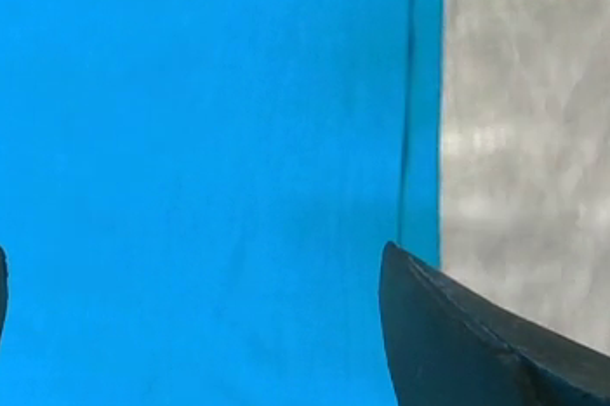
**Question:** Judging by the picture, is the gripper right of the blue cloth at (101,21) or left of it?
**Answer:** right

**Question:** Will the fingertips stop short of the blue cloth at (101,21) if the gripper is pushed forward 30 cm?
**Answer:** no

